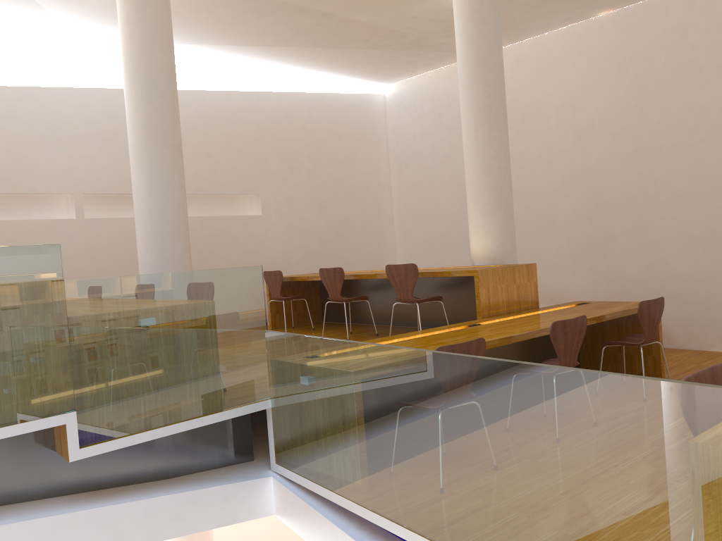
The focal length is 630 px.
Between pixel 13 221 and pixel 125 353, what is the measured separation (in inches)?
152

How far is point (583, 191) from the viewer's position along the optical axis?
686 centimetres

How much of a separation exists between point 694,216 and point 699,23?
180 cm

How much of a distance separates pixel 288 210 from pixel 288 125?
110cm

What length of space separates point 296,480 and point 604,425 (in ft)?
6.68

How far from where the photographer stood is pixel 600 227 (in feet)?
22.1

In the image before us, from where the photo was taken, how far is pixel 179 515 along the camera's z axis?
10.4ft

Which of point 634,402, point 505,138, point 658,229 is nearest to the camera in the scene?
point 634,402

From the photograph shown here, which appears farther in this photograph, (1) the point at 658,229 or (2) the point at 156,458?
(1) the point at 658,229

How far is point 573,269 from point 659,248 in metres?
0.99

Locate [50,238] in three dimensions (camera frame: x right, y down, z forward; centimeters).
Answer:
(-311, -32, 627)

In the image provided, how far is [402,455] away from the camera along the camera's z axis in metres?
2.62

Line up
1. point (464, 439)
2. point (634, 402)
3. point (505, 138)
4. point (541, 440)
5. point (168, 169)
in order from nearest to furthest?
point (634, 402) → point (541, 440) → point (464, 439) → point (168, 169) → point (505, 138)

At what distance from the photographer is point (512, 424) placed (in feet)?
6.90

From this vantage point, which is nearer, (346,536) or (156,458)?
(346,536)

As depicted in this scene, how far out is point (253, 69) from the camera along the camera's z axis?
7.91m

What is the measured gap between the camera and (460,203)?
8.23 m

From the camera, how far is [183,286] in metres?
3.25

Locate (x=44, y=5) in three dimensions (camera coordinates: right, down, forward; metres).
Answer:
(-2.89, -2.42, 5.72)

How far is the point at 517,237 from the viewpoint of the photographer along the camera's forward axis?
7577mm

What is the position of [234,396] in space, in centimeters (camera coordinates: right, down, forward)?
(-70, 70, 344)

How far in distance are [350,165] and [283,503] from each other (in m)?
5.97

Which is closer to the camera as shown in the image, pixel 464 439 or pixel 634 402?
pixel 634 402
